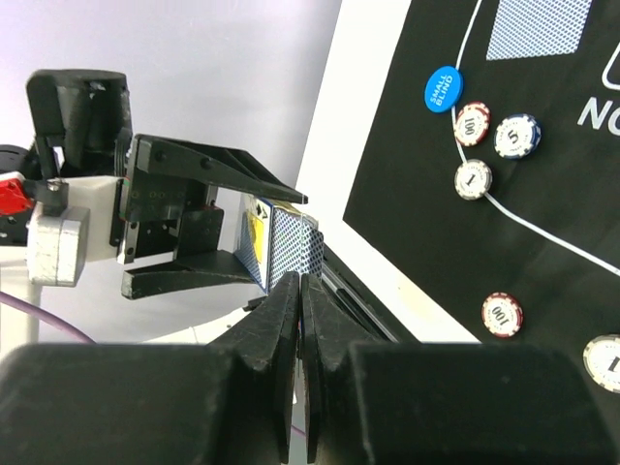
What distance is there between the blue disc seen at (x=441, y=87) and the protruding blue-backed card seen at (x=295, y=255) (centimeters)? I'd say 31.0 centimeters.
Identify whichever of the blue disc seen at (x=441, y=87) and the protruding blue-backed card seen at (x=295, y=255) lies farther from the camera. Farther: the blue disc
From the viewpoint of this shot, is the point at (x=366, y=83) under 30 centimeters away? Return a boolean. false
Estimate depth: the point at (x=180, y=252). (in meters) Its depth is about 0.312 meters.
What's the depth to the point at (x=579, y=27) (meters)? That's 0.314 meters.
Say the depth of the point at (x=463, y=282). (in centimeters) Roughly 41.2 centimeters from the viewpoint.
